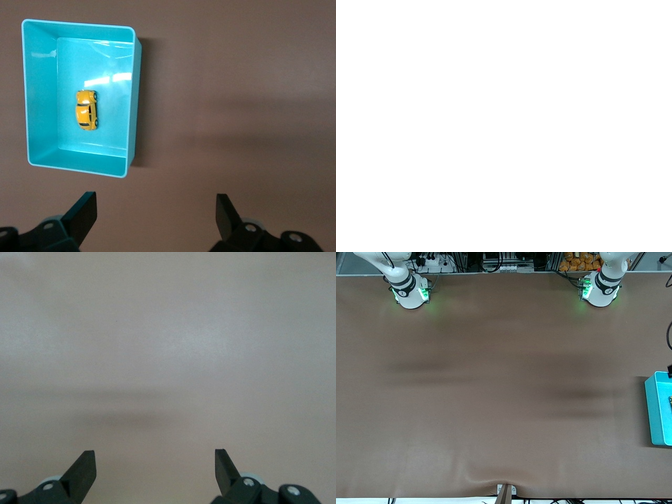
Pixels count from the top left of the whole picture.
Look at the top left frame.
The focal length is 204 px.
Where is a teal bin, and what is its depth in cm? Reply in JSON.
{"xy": [132, 99], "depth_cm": 45.1}
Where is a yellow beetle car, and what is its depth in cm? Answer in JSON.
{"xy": [86, 110], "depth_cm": 50.7}
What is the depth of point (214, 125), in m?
0.518
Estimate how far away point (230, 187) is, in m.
0.545
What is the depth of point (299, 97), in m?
0.487
